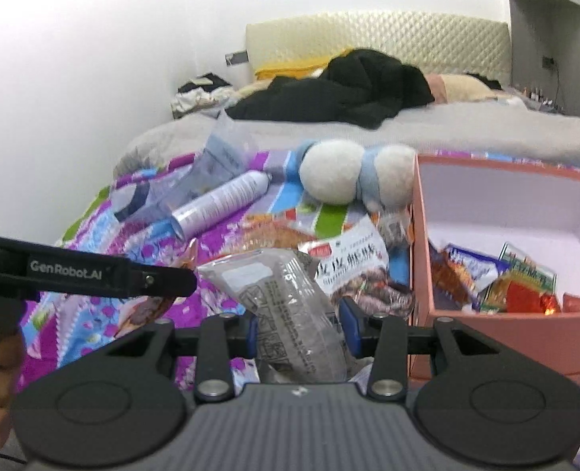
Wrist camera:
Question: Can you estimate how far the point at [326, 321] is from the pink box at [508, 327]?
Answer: approx. 138 millimetres

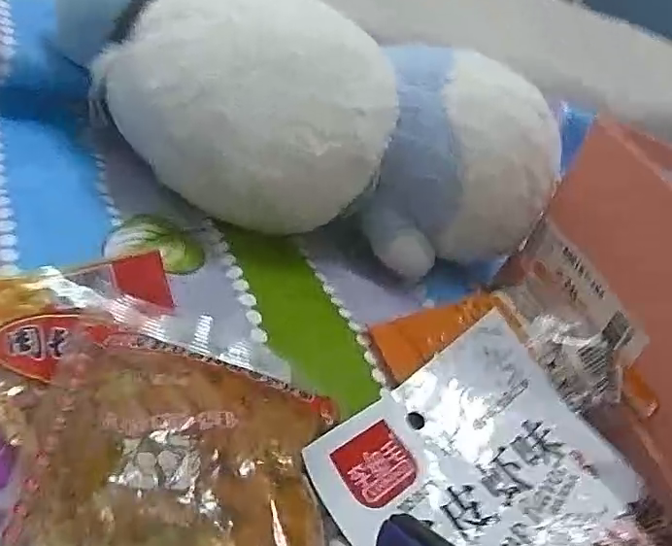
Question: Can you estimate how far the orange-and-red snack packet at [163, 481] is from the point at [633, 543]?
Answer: approx. 177 millimetres

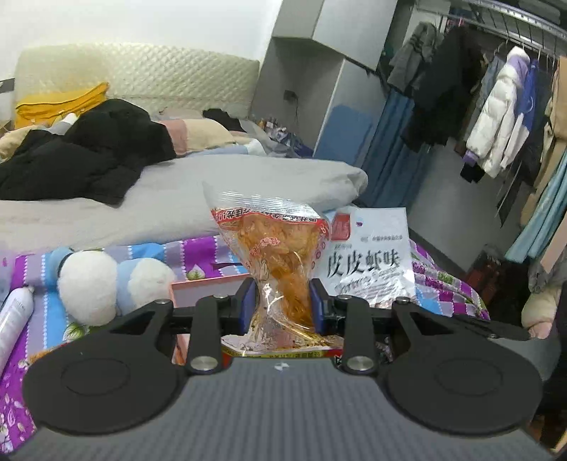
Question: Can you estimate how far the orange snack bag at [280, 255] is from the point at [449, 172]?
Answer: approx. 2413 millimetres

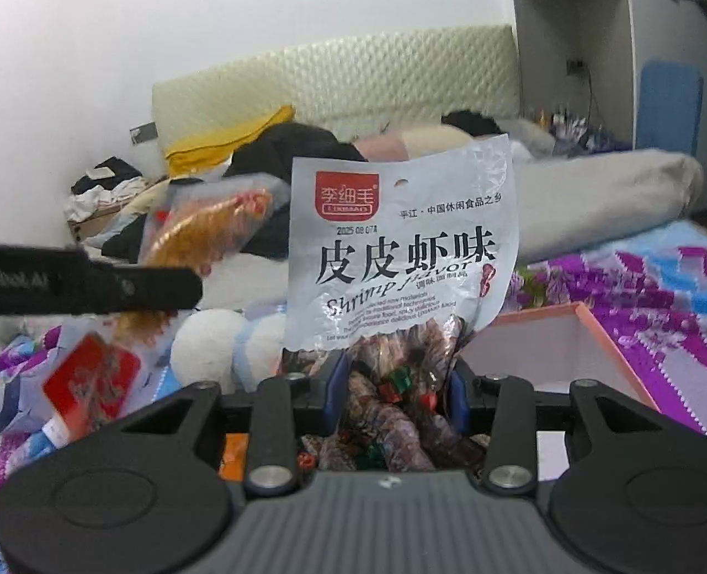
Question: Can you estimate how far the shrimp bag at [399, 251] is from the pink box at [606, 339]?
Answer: approx. 295 millimetres

